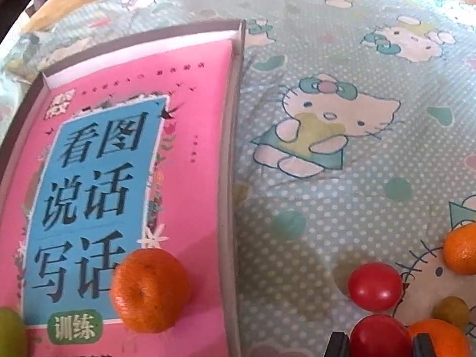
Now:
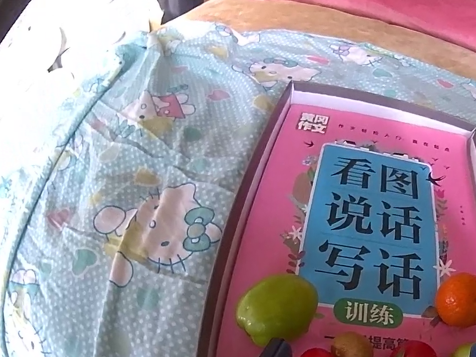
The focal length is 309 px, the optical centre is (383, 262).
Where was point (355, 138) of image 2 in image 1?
[92, 102]
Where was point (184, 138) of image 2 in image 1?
out of view
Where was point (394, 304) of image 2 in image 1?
[93, 310]
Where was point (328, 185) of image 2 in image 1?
[52, 175]
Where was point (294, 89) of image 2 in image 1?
[45, 75]
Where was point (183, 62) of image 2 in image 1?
out of view
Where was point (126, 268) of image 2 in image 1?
out of view
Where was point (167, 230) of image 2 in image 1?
out of view
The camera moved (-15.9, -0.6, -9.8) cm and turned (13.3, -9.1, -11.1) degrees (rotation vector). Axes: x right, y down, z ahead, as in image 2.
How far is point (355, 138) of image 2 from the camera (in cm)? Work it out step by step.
Match in image 1: (92, 102)
Lens distortion: too large to triangulate
Estimated depth ≈ 30.3 cm
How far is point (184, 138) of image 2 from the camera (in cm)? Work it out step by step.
Match in image 1: out of view, so can't triangulate
Estimated depth ≈ 24.7 cm
